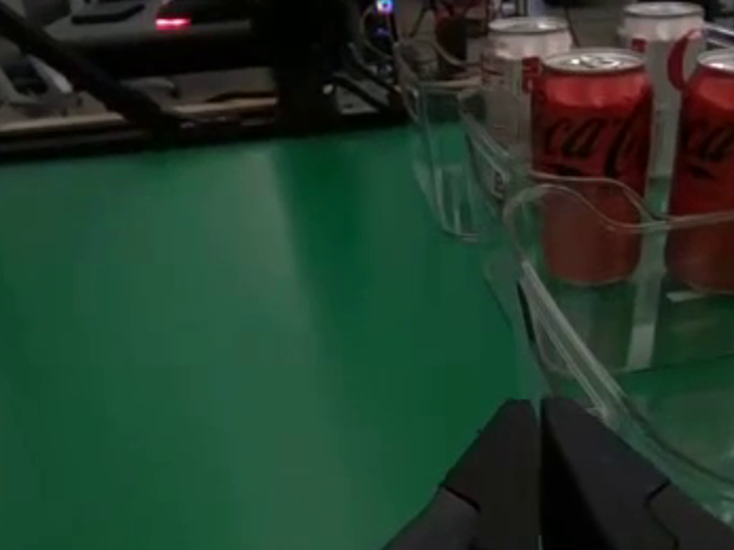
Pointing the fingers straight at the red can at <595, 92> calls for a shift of 2 inches right and 1 inch up.
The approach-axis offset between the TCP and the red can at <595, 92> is 10 inches.
